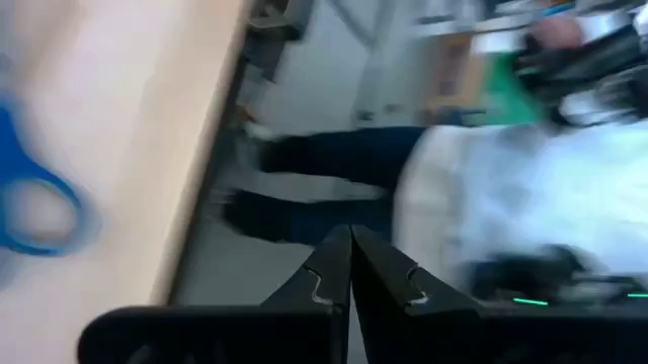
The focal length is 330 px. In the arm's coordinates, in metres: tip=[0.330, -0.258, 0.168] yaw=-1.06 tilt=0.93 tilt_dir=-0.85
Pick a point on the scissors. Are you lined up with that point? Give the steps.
Scissors: at (21, 170)
Going straight down, the gripper lands at: (127, 185)
Error right in the image ≈ -0.052 m
Error up in the image ≈ 0.016 m
Image right, in the arm's axes = (cos(yaw), sin(yaw)) = (cos(-1.06), sin(-1.06)) = (0.489, -0.872)
Image up, in the arm's axes = (-sin(yaw), cos(yaw)) = (0.872, 0.489)
Move = error right × image right + error up × image up = -0.052 × (0.489, -0.872) + 0.016 × (0.872, 0.489) = (-0.011, 0.053) m
Target = tip + move = (0.330, -0.258) + (-0.011, 0.053) = (0.319, -0.205) m
Distance to move = √((-0.011)² + 0.053²) = 0.054 m
Lined up (within 0.02 m)? 0.054 ≥ 0.02, so no
